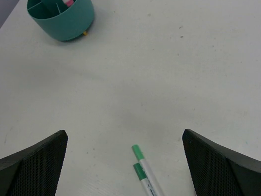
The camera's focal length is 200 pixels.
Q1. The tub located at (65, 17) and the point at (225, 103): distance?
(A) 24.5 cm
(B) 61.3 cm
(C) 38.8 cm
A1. (C) 38.8 cm

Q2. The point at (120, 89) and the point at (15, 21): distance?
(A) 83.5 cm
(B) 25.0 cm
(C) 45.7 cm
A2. (C) 45.7 cm

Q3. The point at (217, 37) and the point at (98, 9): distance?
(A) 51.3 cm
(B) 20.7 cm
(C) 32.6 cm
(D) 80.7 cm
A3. (C) 32.6 cm

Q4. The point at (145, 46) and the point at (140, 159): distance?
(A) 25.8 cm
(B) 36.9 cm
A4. (A) 25.8 cm

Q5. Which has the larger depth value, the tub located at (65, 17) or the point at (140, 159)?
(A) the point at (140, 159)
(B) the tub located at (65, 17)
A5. (B) the tub located at (65, 17)

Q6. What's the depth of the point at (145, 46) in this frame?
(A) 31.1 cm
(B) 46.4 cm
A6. (B) 46.4 cm

